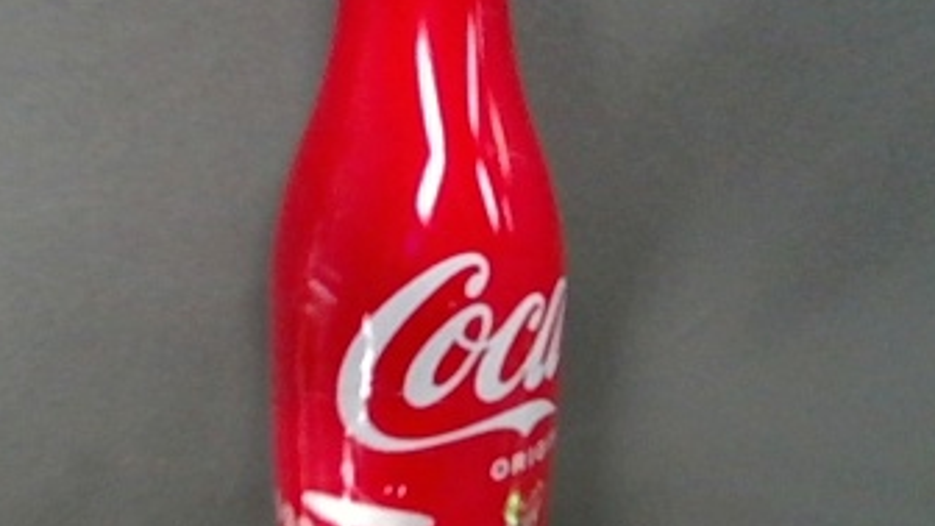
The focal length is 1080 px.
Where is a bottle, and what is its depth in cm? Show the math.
Position in the image: (421, 268)
Edge pixels: (273, 321), (560, 323)
Size in the image = √((560 - 273)² + (323 - 321)²) = 287 px
True size ≈ 4.5 cm
Depth = focal length · true size / size in the image = 1080 · 4.5 / 287 = 16.9 cm
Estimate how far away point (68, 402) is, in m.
0.214
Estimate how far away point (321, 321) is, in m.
0.161
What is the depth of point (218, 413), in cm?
21.4
